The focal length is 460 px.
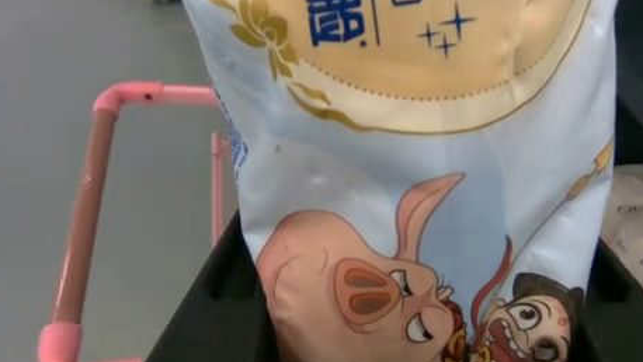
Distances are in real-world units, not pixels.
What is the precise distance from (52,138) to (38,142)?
0.183 feet

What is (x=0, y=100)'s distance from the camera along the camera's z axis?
2.253 metres

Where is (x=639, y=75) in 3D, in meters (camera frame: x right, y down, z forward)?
(0.319, -0.107, 0.436)

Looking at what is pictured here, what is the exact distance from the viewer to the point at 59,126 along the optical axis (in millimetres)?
2077

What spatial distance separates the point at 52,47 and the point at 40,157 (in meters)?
0.789

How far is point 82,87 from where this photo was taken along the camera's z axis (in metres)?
2.222

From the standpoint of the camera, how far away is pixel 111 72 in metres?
2.251

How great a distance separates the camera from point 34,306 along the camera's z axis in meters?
1.548

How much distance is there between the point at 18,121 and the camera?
214.0 centimetres

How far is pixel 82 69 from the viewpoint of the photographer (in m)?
2.306

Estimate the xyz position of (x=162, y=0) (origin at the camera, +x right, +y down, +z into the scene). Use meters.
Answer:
(-0.839, -0.957, 2.537)

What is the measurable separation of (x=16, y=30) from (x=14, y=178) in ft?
3.700

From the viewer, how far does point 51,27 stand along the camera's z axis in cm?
257.5

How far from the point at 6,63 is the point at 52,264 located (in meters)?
1.351

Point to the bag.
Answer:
(407, 173)
